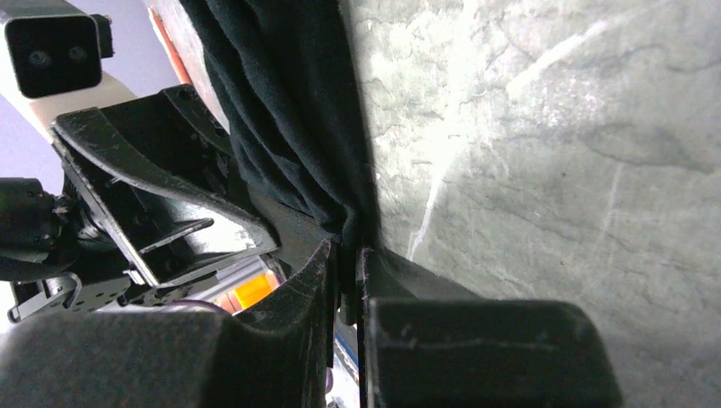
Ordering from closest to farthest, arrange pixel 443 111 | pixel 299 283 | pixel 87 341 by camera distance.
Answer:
pixel 87 341
pixel 443 111
pixel 299 283

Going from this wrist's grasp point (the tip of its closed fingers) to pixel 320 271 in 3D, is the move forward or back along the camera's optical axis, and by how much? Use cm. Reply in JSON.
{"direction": "back", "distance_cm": 4.3}

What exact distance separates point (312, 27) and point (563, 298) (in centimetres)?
8.8

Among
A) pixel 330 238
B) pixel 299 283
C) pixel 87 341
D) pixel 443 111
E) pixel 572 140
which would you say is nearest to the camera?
pixel 87 341

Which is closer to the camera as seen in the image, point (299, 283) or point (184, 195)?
point (299, 283)

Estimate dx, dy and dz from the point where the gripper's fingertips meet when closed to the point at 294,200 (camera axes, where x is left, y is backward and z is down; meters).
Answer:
(0.024, -0.004, -0.020)

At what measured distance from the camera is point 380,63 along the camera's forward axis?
8.8cm

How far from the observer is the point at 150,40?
56.2 centimetres

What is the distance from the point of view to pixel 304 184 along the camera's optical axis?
138 millimetres

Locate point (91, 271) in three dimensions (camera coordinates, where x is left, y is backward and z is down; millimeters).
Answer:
(214, -283, 54)

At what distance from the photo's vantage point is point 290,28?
0.351 ft

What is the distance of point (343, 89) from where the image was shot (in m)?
0.105

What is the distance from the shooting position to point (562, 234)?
0.064 m

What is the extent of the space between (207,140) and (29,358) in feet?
0.664

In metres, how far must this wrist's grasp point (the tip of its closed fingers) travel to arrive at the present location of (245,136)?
0.065

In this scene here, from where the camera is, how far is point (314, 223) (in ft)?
0.497

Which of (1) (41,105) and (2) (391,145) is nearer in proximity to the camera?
(2) (391,145)

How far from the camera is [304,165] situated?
0.137m

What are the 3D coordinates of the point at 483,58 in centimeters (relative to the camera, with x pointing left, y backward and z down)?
(-1.9, -6.2, -2.4)

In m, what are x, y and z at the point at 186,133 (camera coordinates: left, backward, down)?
(0.106, -0.215, -0.040)

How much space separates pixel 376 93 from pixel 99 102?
20.1 cm

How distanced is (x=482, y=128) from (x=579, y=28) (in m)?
0.024

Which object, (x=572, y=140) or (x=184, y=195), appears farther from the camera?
(x=184, y=195)

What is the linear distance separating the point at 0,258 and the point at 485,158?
0.951ft

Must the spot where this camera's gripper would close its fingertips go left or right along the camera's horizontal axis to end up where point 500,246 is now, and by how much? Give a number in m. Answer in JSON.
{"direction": "right", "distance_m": 0.035}

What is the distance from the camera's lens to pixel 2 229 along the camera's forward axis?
21.4 cm
